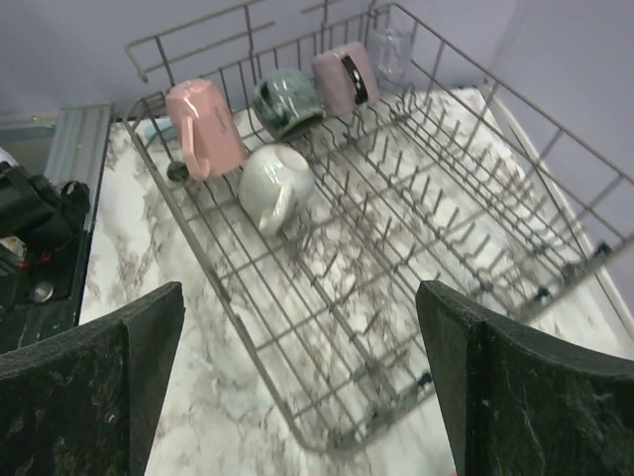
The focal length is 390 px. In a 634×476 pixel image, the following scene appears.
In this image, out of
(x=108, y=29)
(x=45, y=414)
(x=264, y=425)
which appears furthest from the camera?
(x=108, y=29)

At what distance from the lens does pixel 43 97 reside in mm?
691

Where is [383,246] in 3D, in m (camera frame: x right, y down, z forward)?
(0.096, 0.010, 0.578)

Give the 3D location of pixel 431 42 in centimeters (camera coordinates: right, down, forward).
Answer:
(20.4, -35.8, 70.1)

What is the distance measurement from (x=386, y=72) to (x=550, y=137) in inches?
11.73

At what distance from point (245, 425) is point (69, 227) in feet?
1.219

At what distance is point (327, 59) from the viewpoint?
0.556 meters

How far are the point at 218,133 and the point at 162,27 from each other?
0.863 feet

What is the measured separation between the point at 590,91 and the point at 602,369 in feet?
2.137

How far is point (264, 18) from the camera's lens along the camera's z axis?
2.079 feet

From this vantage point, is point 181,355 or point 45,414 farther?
point 181,355

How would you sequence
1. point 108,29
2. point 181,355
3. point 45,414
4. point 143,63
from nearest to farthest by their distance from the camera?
point 45,414 → point 181,355 → point 108,29 → point 143,63

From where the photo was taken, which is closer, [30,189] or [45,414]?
[45,414]

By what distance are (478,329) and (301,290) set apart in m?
0.451

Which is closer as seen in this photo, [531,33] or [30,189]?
[30,189]

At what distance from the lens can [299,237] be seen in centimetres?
58.4

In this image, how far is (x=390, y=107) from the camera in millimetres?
673

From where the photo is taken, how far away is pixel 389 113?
0.685m

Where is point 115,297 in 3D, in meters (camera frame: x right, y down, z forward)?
(-0.280, 0.079, 0.533)

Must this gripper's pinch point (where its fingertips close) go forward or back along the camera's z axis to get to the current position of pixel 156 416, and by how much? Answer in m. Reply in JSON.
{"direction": "back", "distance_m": 0.028}

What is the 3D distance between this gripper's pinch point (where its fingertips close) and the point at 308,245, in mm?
429

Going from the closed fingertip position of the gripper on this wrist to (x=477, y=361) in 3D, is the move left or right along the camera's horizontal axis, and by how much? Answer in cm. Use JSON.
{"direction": "right", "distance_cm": 4.6}

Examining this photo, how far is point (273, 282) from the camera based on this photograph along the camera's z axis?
1.789 feet

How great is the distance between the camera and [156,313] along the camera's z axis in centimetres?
12.1

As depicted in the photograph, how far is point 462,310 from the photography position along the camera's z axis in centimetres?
10.8

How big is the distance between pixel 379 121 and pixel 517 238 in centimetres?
30.0

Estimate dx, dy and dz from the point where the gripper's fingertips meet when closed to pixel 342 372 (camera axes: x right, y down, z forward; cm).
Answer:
(3.6, 14.6, 33.3)
